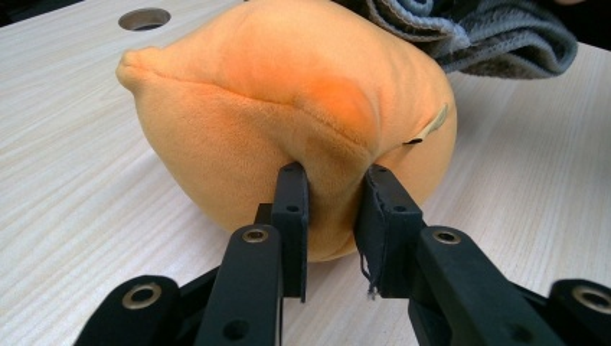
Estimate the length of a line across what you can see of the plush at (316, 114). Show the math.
Real size ≈ 10.4 cm
Edge pixels: (177, 181), (432, 60)
Size in the image = √((432 − 177)² + (181 − 60)²) = 282 px
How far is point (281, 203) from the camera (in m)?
0.077
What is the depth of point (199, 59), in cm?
9.6
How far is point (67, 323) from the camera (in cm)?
13.8
